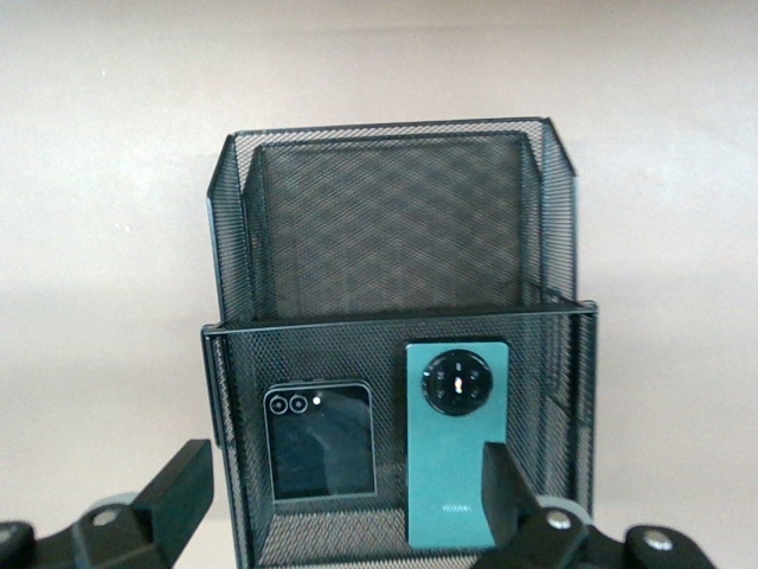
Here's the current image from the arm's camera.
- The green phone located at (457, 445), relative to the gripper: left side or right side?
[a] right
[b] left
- [a] right
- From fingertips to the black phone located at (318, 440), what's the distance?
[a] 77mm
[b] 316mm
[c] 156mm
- [c] 156mm
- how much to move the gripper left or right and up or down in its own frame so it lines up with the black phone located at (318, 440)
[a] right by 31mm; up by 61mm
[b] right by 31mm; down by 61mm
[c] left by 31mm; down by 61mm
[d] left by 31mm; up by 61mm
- [c] left by 31mm; down by 61mm
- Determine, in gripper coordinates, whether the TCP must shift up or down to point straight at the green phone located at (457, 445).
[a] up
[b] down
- [b] down
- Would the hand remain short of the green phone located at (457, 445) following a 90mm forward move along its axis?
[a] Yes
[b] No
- [a] Yes
